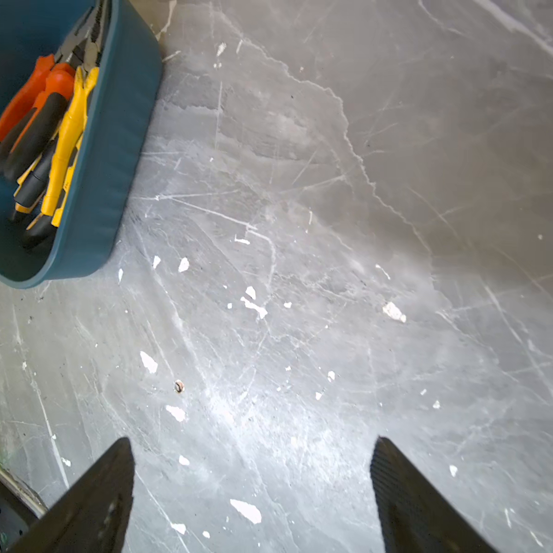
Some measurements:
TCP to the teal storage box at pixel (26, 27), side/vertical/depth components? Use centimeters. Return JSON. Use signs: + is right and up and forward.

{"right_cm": -20.1, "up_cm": 15.1, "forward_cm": 28.1}

